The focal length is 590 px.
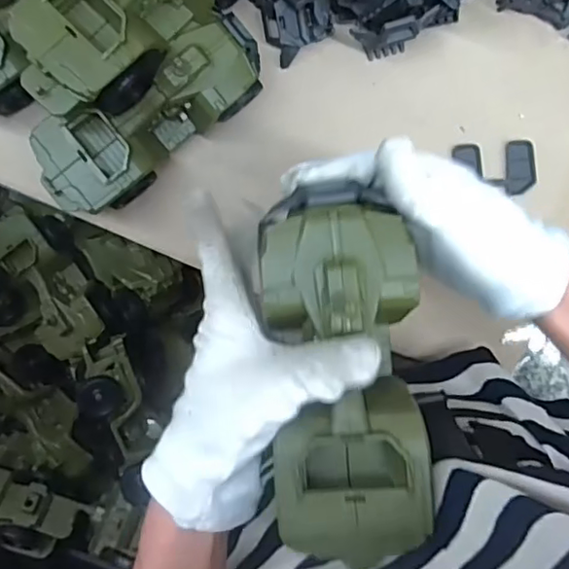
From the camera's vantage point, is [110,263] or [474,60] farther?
[110,263]

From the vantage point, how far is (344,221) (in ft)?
0.976

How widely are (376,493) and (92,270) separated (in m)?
0.490

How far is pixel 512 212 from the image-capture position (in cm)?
31.7

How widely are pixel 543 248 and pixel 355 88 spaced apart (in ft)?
0.808

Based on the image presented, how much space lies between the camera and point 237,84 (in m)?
0.425

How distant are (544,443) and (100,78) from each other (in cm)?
36.9

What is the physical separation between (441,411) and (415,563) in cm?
9.3

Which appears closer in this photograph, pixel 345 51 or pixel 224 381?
pixel 224 381

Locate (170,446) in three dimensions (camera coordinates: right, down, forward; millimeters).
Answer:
(-60, 85, 312)

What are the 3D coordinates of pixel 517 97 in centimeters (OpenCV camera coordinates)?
(19.8, -16.0, 50.2)

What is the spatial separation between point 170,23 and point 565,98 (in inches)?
13.25

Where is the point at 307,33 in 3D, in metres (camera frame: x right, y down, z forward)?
(0.019, -0.206, 0.469)

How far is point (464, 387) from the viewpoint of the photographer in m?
0.465

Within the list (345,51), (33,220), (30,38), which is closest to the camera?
(30,38)

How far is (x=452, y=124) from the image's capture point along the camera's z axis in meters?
0.502

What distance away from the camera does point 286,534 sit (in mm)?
302

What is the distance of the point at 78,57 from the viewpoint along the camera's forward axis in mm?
357

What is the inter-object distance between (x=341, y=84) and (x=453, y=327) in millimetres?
231

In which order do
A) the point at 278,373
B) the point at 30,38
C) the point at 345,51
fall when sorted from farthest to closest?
1. the point at 345,51
2. the point at 30,38
3. the point at 278,373

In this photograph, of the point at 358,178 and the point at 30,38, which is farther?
the point at 30,38

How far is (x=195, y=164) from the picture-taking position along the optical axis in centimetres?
50.0

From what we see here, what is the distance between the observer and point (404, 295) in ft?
0.981
